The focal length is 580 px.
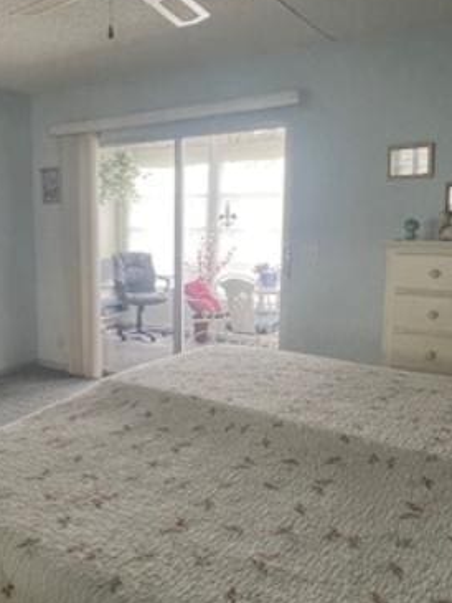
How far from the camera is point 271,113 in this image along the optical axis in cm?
394

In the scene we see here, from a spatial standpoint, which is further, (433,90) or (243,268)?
(243,268)

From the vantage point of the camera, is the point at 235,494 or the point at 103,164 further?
the point at 103,164

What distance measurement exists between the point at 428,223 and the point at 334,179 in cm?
63

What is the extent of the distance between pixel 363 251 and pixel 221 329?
2256 millimetres

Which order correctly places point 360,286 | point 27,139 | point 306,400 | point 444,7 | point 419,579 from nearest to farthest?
point 419,579 → point 306,400 → point 444,7 → point 360,286 → point 27,139

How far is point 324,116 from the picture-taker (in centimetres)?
380

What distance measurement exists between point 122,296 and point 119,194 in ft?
3.28

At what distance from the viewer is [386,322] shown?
3296mm

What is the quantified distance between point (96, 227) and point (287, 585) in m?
3.91

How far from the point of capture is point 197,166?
597cm

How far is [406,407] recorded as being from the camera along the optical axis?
84.0 inches

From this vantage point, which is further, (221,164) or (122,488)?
(221,164)

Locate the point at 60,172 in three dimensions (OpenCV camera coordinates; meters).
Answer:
(-1.43, -1.09, 4.77)

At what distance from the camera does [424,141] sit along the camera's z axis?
355cm

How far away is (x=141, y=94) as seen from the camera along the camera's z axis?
14.2 feet

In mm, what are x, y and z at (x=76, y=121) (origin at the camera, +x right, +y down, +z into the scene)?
(-1229, -1447, 4555)

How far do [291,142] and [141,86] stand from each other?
128 centimetres

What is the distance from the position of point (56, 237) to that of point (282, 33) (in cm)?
254

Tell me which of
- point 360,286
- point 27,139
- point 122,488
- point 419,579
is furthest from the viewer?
point 27,139

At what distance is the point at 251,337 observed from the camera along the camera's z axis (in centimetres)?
567

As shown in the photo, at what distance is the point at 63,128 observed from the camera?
454 centimetres

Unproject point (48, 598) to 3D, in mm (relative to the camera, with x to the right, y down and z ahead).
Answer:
(-343, 569, 1058)
